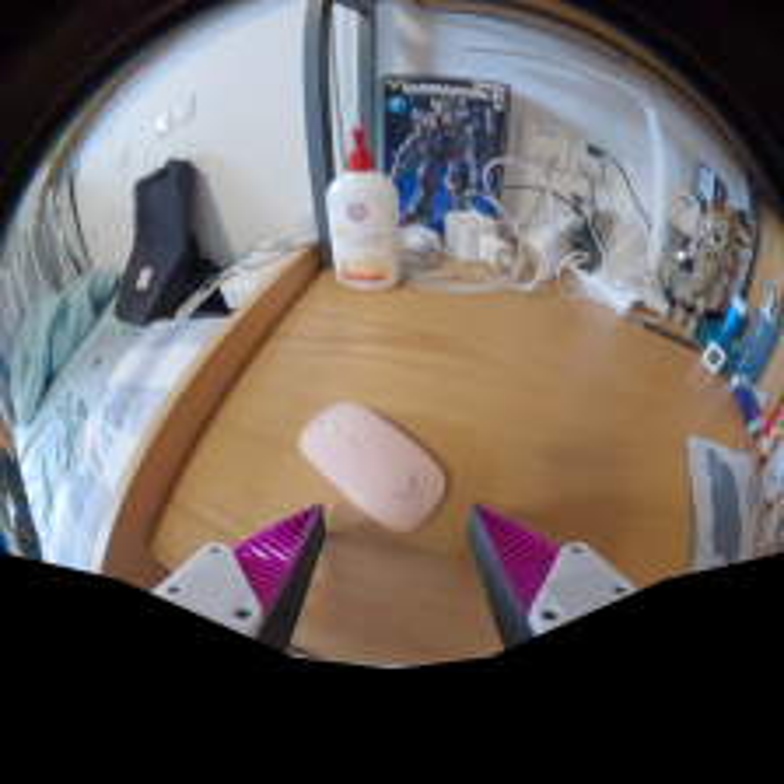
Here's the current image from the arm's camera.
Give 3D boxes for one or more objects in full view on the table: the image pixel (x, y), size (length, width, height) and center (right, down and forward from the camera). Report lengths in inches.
- pink computer mouse: [383, 470]; [4.5, 2.4, 0.7]; [-0.6, 2.1, 8.8] in

